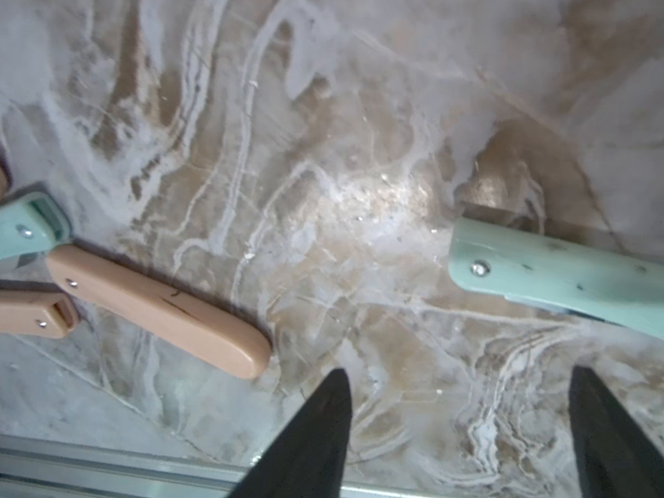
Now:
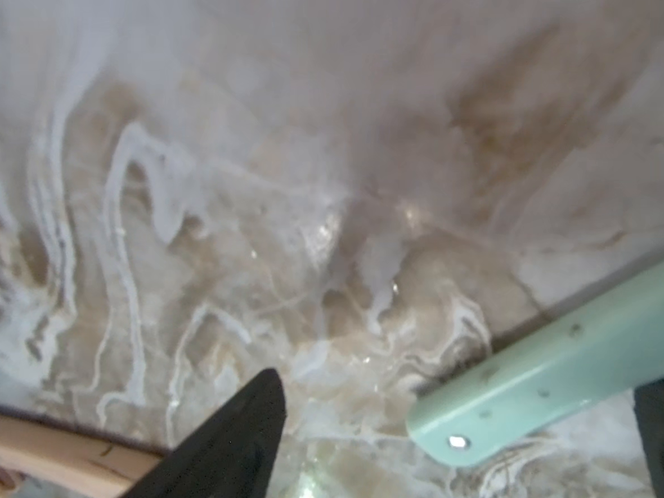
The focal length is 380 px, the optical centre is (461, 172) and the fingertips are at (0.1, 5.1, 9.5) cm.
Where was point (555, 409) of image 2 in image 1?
[584, 301]
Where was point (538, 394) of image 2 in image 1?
[575, 285]
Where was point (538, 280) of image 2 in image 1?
[596, 171]
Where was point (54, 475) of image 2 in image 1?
[127, 307]
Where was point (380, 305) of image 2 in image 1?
[460, 179]
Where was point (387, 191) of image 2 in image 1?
[493, 75]
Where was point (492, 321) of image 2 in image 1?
[550, 205]
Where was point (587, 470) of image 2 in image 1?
[598, 358]
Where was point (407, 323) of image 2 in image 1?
[478, 198]
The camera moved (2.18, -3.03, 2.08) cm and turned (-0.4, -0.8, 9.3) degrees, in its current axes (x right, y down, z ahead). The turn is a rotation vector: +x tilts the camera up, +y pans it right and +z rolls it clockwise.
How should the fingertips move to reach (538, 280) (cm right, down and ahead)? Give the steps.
Match in image 1: (596, 171)
Lens distortion: small
Corrected for the turn = (596, 171) rotated by (0.4, 0.8, -9.3) degrees = (600, 146)
Shift in y = 146 - 280 = -134 px
Pixels from centre = 146 - 172 = -26 px
Depth = (focal length × move down - pixels from centre × move ahead) / shift = (380 × (-3.03) - (-26) × 2.08) / (-134) = (-1151.4 - (-54.08)) / (-134) = -1097.32 / (-134) = 8.2 cm
Right of the camera = (x - centre x) × depth / focal length = (538 - 461) × 8.2 / 380 = 1.7 cm
Down from the camera = (y - centre y) × depth / focal length = (280 - 172) × 8.2 / 380 = 2.3 cm
From the fingertips = (right, down, depth) - fingertips = (1.7, 2.3, 8.2) - (0.1, 5.1, 9.5) = (1.6, -2.8, -1.3) cm
Between the fingers? no
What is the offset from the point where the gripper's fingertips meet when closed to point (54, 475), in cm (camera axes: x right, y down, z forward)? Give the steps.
Match in image 1: (127, 307)
Lens distortion: small, but non-square pixels can throw off triangulation
Depth by eye ≈ 13.8 cm
Right of the camera ≈ -14.8 cm
Down from the camera ≈ 10.3 cm
From the fingertips = (right, down, depth) - fingertips = (-14.8, 10.3, 13.8) - (0.1, 5.1, 9.5) = (-14.9, 5.2, 4.3) cm
Between the fingers? no
